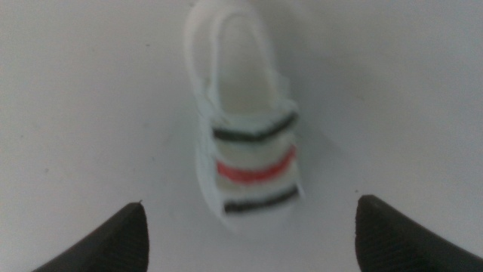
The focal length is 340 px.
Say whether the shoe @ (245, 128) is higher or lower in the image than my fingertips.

In the image, the shoe @ (245, 128) appears higher than the fingertips.

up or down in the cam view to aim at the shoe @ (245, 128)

Up, as the camera sees it.

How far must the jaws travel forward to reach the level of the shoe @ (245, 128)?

Something like 64mm.

